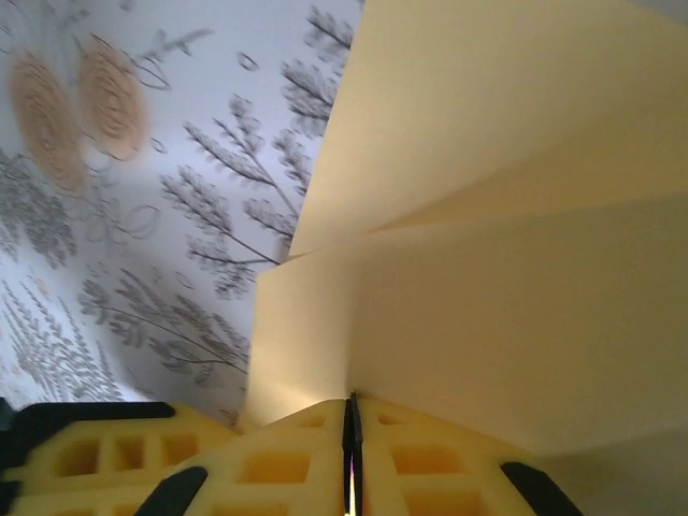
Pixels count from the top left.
(1) please estimate depth for the point at (144,119)
Answer in mm.
Solution: 100 millimetres
(2) The point at (190,287) or the point at (29,245), farther from camera?
Solution: the point at (29,245)
(3) Tell me if the point at (144,374) is nearer to the camera than 300 millimetres.
Solution: yes
(4) How far into the scene is the point at (129,216), counting from the camera (mm)?
Solution: 121 millimetres
